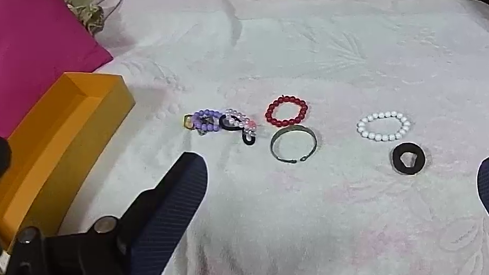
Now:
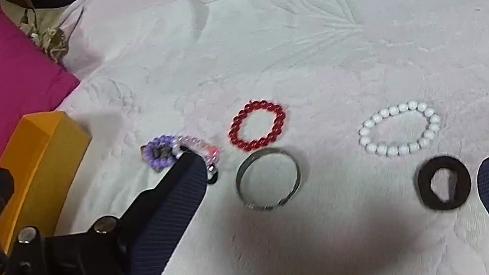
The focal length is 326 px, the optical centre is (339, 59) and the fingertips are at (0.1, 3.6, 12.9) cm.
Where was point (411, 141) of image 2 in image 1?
[390, 133]
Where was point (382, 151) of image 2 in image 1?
[371, 136]
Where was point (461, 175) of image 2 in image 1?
[420, 156]
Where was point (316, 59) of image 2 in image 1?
[332, 76]
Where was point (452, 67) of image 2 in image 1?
[424, 95]
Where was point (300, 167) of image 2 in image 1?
[317, 140]
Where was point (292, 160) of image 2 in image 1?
[311, 135]
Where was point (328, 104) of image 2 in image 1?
[339, 105]
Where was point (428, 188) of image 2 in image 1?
[398, 159]
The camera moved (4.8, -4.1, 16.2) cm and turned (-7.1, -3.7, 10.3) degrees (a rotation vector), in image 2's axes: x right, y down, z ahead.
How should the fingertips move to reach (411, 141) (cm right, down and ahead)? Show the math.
Same point in image 1: (390, 133)
Lens distortion: small
With the camera's turn undone = (390, 133) rotated by (7.1, 3.7, -10.3) degrees = (419, 80)
Shift in y = 80 - 141 = -61 px
Pixels from centre = 80 - 59 = 21 px
Depth = (focal length * move down - pixels from centre * move ahead) / shift = (326 * (-4.1) - 21 * 16.2) / (-61) = (-1336.6 - 340.2) / (-61) = -1676.8 / (-61) = 27.5 cm
Right of the camera ~ 6.3 cm
Down from the camera ~ 7.1 cm
Offset = (right, down, depth) - fingertips = (6.3, 7.1, 27.5) - (0.1, 3.6, 12.9) = (6.2, 3.5, 14.6) cm
Would the fingertips close on that exact spot? no
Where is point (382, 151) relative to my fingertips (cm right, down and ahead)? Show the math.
Same point in image 1: (371, 136)
Lens distortion: small
With the camera's turn undone = (371, 136) rotated by (7.1, 3.7, -10.3) degrees = (401, 86)
Shift in y = 86 - 151 = -65 px
Pixels from centre = 86 - 59 = 27 px
Depth = (focal length * move down - pixels from centre * move ahead) / shift = (326 * (-4.1) - 27 * 16.2) / (-65) = (-1336.6 - 437.4) / (-65) = -1774 / (-65) = 27.3 cm
Right of the camera ~ 3.7 cm
Down from the camera ~ 8.0 cm
Offset = (right, down, depth) - fingertips = (3.7, 8.0, 27.3) - (0.1, 3.6, 12.9) = (3.6, 4.4, 14.4) cm
Would the fingertips close on that exact spot? no
